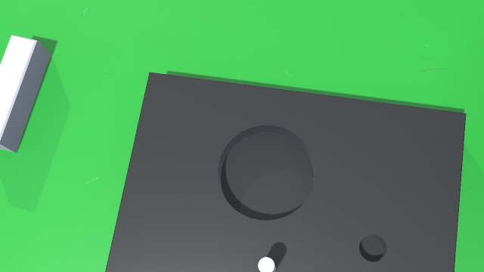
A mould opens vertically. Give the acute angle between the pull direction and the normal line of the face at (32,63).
89 deg
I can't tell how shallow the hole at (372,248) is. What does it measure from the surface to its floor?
0.9 centimeters
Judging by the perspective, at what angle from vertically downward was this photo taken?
16 deg
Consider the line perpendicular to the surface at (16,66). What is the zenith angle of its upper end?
0 deg
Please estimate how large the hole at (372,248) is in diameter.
1.1 centimeters
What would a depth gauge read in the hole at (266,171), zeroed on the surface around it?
1.1 centimeters
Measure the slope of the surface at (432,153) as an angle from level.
0 deg
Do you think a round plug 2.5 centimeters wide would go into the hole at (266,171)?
Yes
